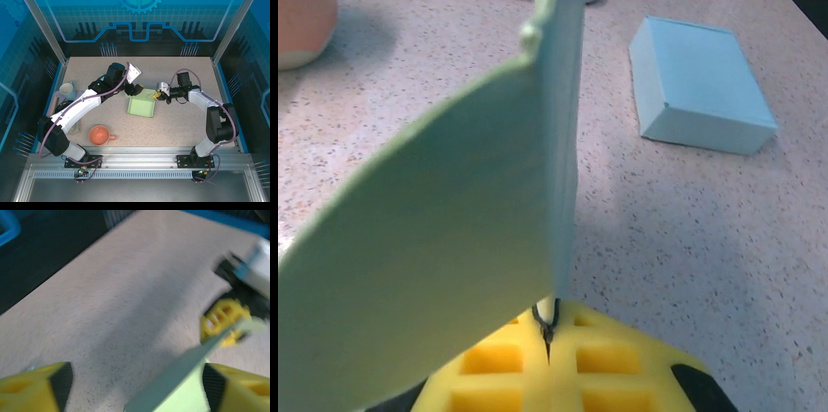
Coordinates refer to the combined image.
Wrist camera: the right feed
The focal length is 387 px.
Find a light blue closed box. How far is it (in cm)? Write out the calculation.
Pixel: (700, 88)
Edge pixels: (633, 75), (763, 96)
Span in the image = sqrt((763 - 633)**2 + (96 - 75)**2) = 132 px
Real span ~ 12.3 cm
Distance = focal length * real span / span in the image = 387 * 12.3 / 132 = 36.1 cm
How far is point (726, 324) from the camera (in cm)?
25.5
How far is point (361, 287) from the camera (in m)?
0.050
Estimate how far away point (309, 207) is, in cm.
26.0
